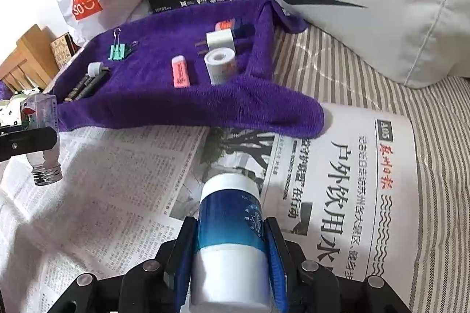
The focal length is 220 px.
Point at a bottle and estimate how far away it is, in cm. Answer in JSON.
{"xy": [230, 282], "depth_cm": 7.9}
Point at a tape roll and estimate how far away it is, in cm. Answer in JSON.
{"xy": [220, 60], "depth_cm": 18.1}
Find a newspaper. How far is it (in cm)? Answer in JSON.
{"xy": [342, 190], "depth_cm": 13.6}
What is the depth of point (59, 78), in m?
0.268
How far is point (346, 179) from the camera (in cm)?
13.8
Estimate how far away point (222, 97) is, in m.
0.157
